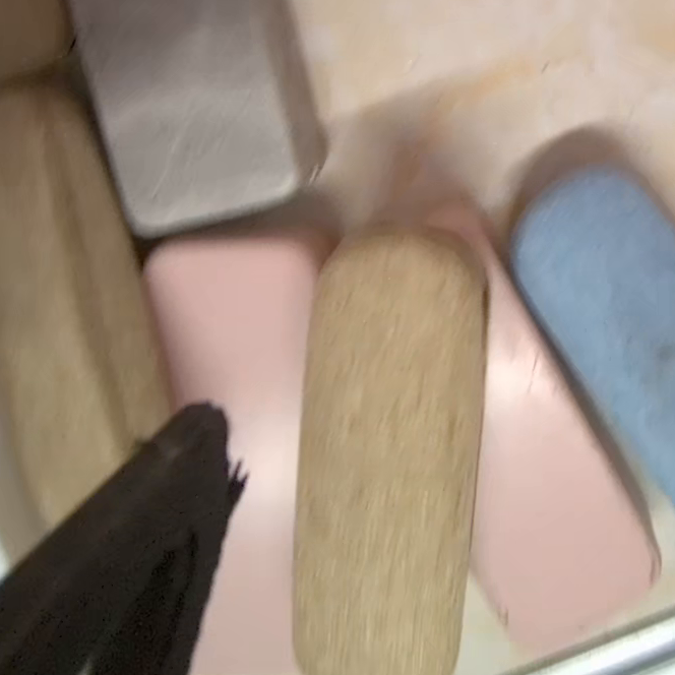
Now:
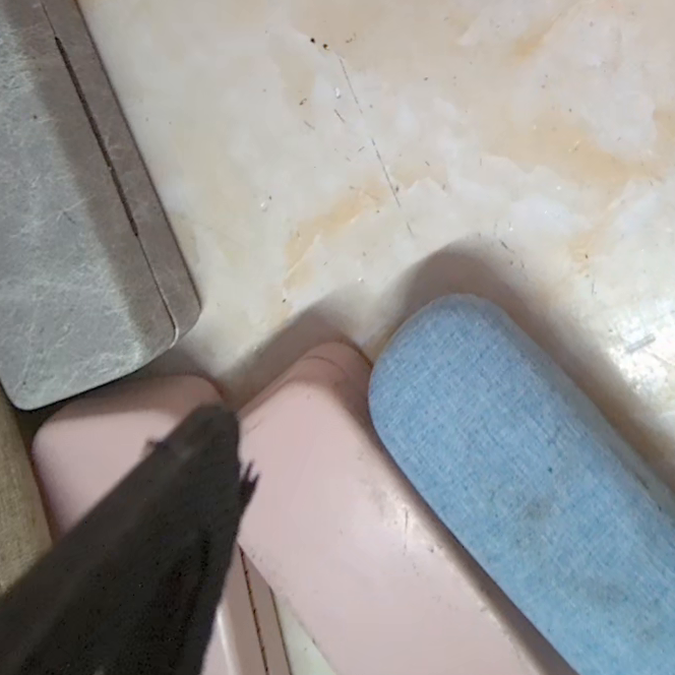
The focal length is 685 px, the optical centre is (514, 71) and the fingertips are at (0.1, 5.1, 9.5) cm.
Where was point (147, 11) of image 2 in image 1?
out of view
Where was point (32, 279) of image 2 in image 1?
[187, 90]
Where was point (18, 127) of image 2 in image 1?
out of view
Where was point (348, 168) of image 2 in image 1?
[501, 40]
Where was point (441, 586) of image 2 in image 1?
[556, 425]
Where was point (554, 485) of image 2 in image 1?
out of view
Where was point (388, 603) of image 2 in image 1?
[505, 440]
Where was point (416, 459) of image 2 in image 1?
[560, 301]
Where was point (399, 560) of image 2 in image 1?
[521, 400]
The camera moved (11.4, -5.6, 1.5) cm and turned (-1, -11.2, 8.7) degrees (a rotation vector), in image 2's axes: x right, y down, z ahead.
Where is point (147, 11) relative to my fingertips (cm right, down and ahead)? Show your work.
Match in image 1: out of view, so can't triangulate
Estimated depth ≈ 27.7 cm
Right of the camera = (x - centre x) · depth / focal length = (147 - 514) · 27.7 / 685 = -14.8 cm
Down from the camera = (y - centre y) · depth / focal length = (11 - 71) · 27.7 / 685 = -2.4 cm
From the fingertips = (right, down, depth) - fingertips = (-14.8, -2.4, 27.7) - (0.1, 5.1, 9.5) = (-14.9, -7.5, 18.2) cm
Between the fingers? no
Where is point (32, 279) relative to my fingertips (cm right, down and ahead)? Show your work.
Match in image 1: (187, 90)
Lens distortion: small
Corrected for the turn = (187, 90) rotated by (1, 11.2, -8.7) degrees = (344, 113)
Parallax in x = 344 - 32 = 312 px
Pixels from centre = 344 - 514 = -170 px
Depth = (focal length · move right - pixels from centre · move ahead) / parallax = (685 · 11.4 - (-170) · 1.5) / 312 = (7809 - (-255)) / 312 = 8064 / 312 = 25.8 cm
Right of the camera ≈ -18.3 cm
Down from the camera ≈ 7.3 cm
From the fingertips = (right, down, depth) - fingertips = (-18.3, 7.3, 25.8) - (0.1, 5.1, 9.5) = (-18.4, 2.2, 16.3) cm
Between the fingers? no
